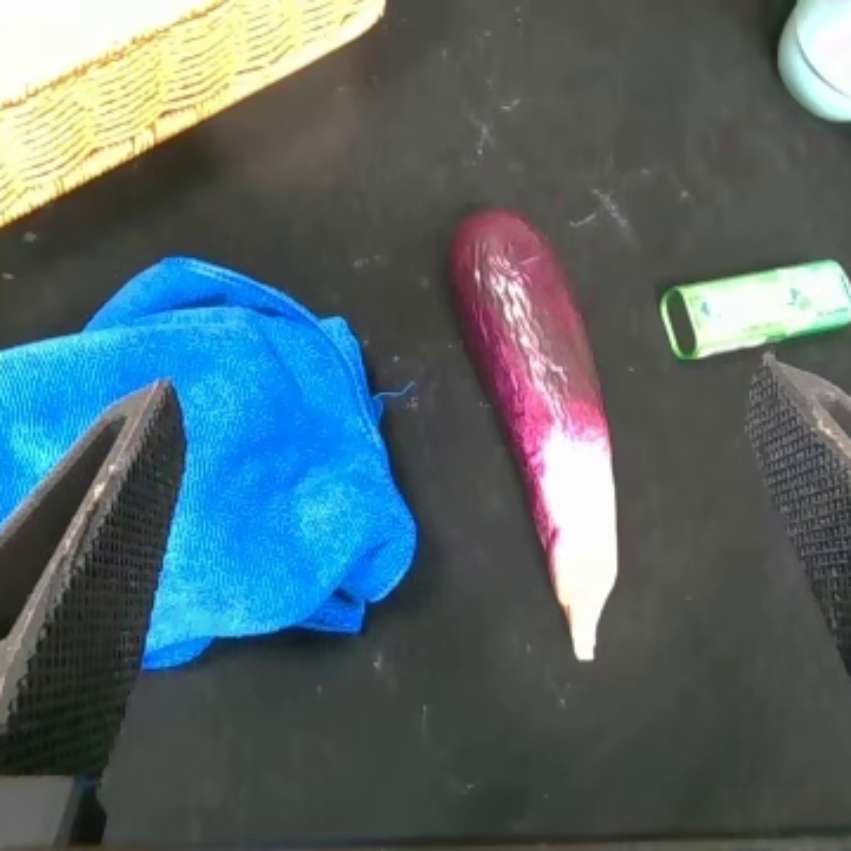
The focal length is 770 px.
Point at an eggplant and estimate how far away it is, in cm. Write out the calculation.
Position in the image: (516, 306)
Endpoints: (483, 214), (613, 585)
Apparent size = √((613 − 483)² + (585 − 214)²) = 393 px
Real size ≈ 14.8 cm
Depth = focal length × real size / apparent size = 770 × 14.8 / 393 = 29.0 cm
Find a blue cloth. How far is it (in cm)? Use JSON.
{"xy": [289, 547], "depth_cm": 23.4}
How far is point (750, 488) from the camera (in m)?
0.322
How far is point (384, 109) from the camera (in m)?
0.332
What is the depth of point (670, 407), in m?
0.323
